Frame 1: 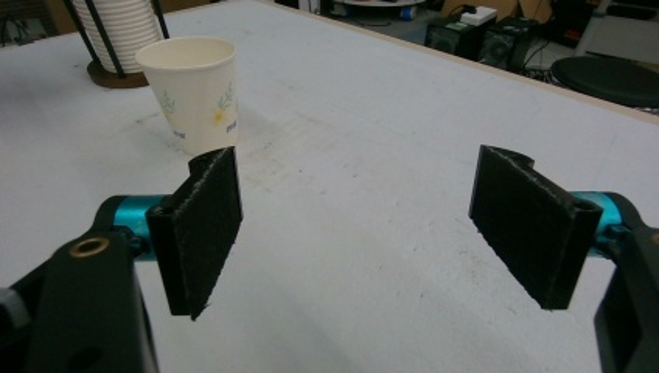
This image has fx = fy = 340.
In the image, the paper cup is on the left.
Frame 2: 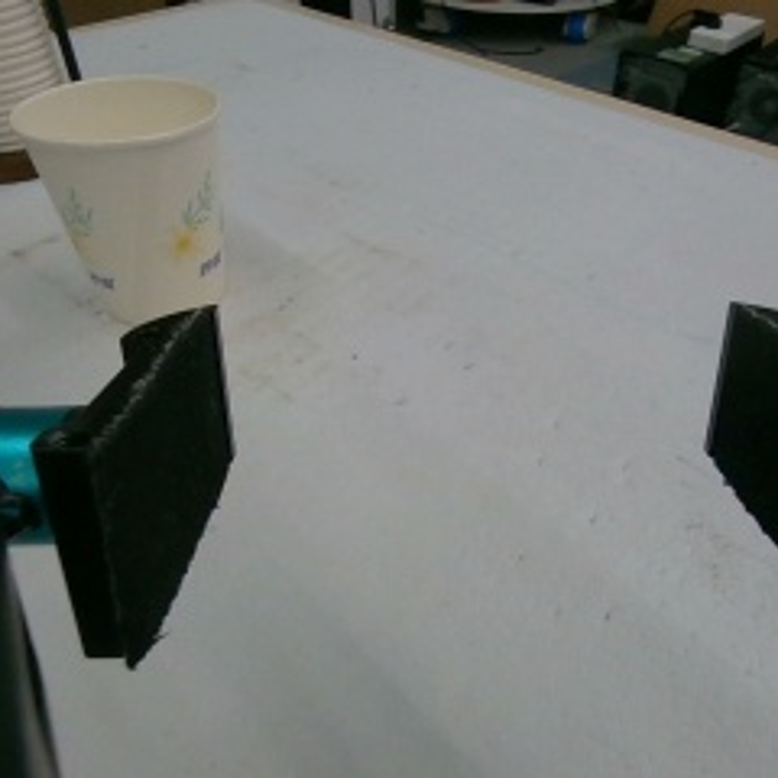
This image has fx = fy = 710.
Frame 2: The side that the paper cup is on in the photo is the left.
